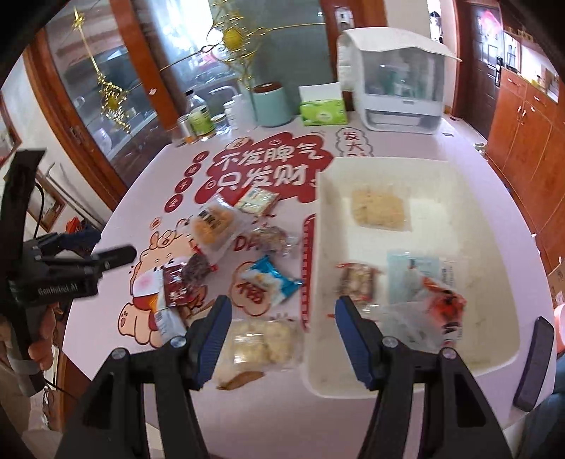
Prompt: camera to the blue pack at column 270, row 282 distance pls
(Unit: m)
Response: The camera is 0.277 meters from the blue pack at column 270, row 282.

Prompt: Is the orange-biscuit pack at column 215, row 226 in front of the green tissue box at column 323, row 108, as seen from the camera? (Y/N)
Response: Y

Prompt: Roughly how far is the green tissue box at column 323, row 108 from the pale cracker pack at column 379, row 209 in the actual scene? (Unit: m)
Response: 0.391 meters

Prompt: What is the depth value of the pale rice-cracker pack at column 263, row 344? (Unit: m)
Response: The depth is 0.231 meters.

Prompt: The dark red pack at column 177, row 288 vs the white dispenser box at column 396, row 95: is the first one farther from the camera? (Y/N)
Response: N

